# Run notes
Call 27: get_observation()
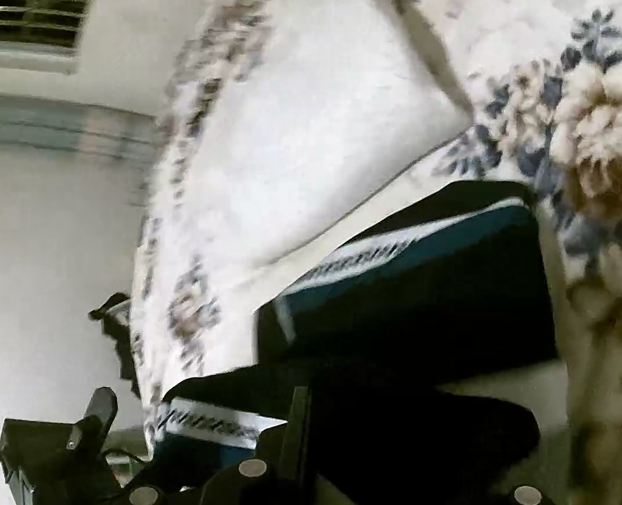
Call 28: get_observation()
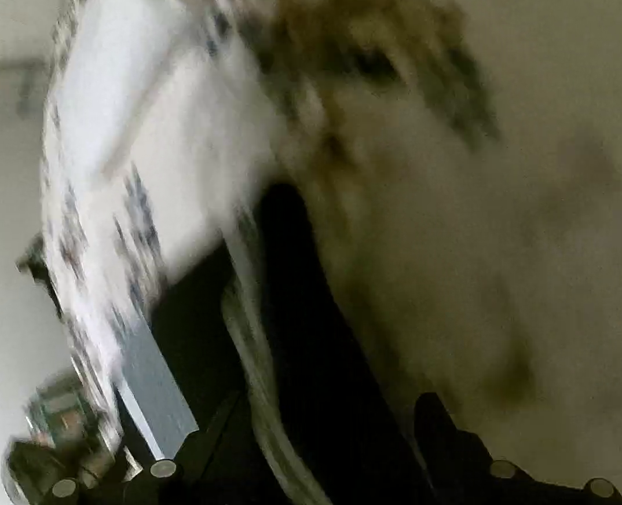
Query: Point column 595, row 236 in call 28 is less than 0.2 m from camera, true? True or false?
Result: true
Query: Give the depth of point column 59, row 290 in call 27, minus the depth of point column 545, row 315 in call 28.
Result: 1.7 m
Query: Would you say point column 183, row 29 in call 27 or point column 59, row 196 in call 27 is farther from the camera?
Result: point column 59, row 196 in call 27
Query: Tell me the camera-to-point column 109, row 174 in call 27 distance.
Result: about 2.2 m
